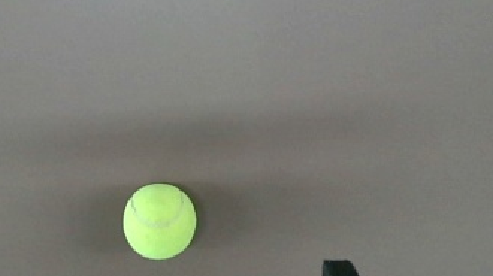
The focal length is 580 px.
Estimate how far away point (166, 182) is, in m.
0.55
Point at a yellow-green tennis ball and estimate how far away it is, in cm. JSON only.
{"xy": [160, 211], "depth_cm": 49.7}
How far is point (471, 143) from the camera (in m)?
0.54
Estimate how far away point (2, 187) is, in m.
0.55
